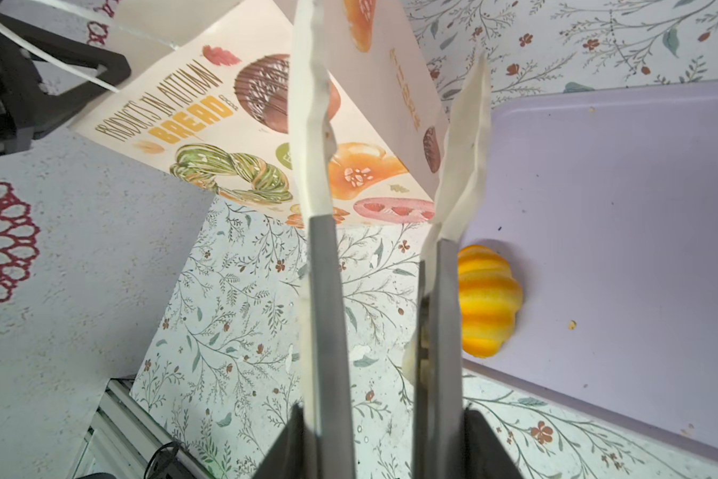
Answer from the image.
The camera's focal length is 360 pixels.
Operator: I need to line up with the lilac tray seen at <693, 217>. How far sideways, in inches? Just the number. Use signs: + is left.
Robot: -9.5
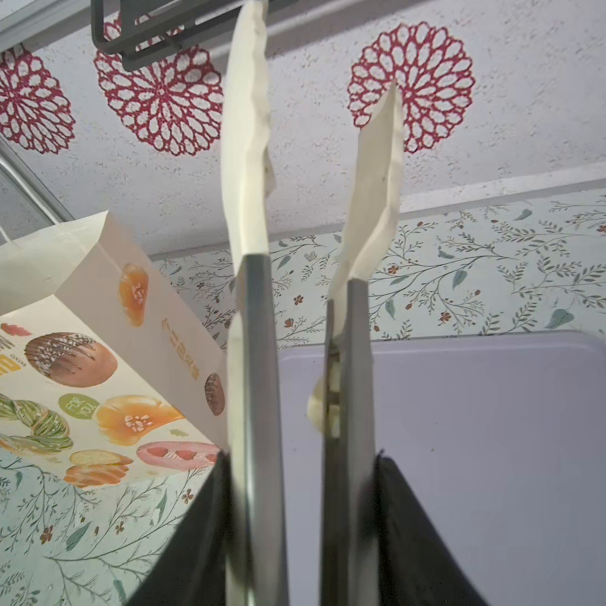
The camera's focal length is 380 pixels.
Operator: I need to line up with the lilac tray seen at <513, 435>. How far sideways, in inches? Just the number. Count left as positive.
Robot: -7.6
